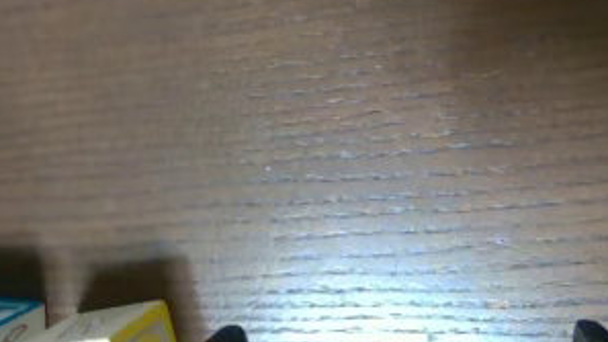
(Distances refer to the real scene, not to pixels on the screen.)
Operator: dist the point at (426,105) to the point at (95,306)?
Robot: 11.7 cm
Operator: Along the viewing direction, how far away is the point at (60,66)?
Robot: 20.5 cm
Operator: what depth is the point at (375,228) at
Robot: 18.4 cm
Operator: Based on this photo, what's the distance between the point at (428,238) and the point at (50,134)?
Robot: 11.6 cm
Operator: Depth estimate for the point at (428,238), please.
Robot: 18.0 cm
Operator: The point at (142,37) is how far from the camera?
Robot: 19.6 cm
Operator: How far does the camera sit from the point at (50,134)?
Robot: 20.9 cm
